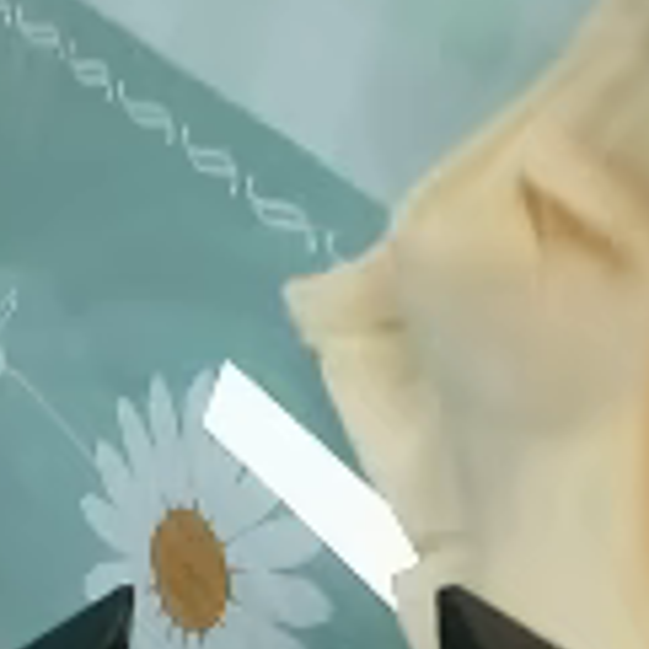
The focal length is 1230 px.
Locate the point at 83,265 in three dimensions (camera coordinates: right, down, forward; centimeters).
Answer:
(-8.4, -2.1, 42.7)

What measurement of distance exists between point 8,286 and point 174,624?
0.153m

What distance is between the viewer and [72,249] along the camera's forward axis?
433 mm

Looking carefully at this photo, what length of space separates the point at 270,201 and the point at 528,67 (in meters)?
0.096

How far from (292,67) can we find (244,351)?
83 millimetres

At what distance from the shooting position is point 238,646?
1.216 feet

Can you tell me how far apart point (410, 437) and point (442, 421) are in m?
0.012

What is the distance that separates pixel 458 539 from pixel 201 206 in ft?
0.441

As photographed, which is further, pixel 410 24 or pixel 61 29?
pixel 61 29

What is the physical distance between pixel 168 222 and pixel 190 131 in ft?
0.099

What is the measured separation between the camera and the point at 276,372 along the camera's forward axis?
35.1cm

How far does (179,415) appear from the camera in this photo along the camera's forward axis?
388 millimetres

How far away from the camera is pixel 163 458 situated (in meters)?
0.397

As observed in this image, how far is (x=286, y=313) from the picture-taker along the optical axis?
1.135 feet

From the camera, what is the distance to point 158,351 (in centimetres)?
39.5

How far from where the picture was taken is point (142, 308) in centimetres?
40.1

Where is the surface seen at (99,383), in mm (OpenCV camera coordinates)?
(-78, 20, 423)

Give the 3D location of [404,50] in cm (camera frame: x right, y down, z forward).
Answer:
(1.9, -6.7, 30.4)

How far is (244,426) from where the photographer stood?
363 millimetres
